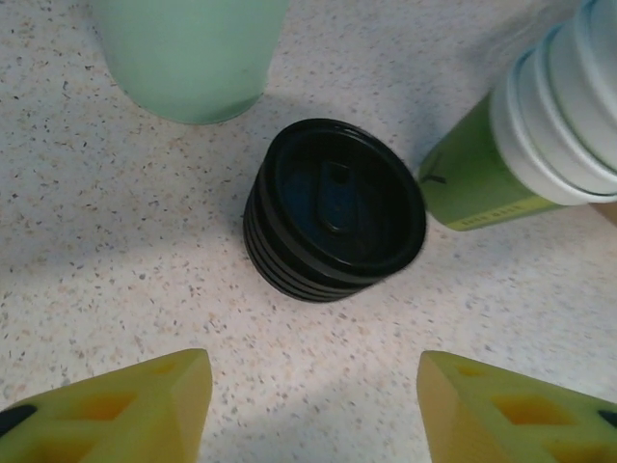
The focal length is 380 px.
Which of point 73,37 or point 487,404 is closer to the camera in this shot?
point 487,404

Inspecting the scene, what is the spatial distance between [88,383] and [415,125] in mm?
285

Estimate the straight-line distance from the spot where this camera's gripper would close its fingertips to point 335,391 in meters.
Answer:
0.146

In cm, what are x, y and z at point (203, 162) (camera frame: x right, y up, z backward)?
(-6.6, 4.3, -23.8)

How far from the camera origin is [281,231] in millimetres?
164

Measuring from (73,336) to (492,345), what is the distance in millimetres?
264

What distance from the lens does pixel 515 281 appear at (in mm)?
287

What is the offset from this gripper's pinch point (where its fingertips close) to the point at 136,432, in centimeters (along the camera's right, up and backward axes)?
(-2.8, 0.3, 3.5)

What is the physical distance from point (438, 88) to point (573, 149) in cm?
18.2

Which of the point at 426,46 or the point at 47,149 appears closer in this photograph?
the point at 47,149

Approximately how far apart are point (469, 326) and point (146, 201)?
0.755 ft

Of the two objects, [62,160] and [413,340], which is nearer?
[62,160]

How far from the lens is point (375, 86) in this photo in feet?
0.977

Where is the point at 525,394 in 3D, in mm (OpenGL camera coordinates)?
(40, -30, -69)

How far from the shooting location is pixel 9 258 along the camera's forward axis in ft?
0.632

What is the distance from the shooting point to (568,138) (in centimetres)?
15.7

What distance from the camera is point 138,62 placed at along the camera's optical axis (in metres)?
0.198

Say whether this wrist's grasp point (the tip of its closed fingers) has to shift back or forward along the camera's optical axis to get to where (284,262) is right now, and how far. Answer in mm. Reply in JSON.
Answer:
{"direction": "forward", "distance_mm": 83}

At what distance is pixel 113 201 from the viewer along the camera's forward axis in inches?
8.48

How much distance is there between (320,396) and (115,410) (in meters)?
0.168

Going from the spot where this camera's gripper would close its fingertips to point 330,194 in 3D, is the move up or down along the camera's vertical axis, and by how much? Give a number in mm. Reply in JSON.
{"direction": "up", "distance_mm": 53}

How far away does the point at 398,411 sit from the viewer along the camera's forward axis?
0.232 metres

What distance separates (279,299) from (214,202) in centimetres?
7.2

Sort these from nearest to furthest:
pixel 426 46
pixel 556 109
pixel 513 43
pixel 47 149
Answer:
pixel 556 109 → pixel 47 149 → pixel 426 46 → pixel 513 43

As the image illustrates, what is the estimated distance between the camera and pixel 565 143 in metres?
0.158

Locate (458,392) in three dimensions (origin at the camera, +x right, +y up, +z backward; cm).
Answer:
(2.8, -3.0, -6.9)

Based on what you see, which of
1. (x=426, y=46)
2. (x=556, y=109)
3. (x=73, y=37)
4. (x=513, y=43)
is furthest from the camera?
(x=513, y=43)
